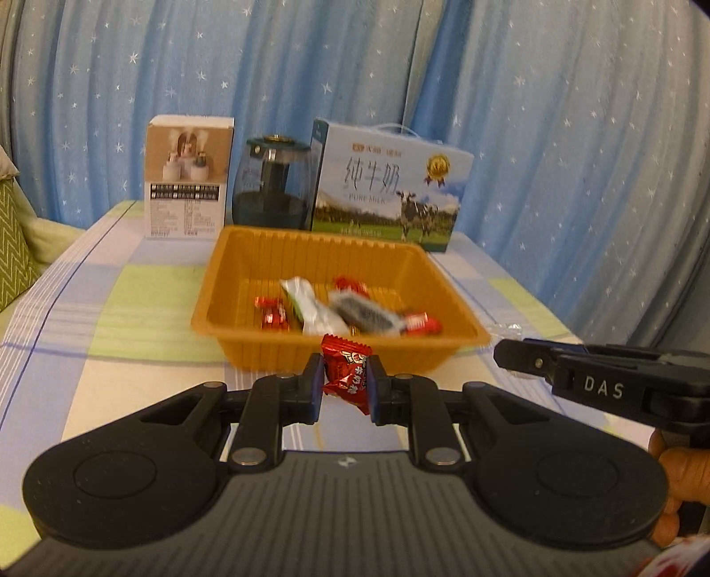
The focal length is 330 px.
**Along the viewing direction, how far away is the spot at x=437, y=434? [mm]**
approx. 67 millimeters

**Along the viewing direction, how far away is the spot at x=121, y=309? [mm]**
approx. 313 millimeters

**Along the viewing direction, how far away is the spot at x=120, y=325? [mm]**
approx. 294 millimeters

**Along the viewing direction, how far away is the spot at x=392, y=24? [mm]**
approx. 517 millimeters

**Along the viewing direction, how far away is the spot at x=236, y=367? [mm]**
approx. 290 millimeters

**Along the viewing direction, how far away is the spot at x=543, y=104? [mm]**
approx. 629 millimeters

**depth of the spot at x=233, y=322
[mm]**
approx. 339 millimeters

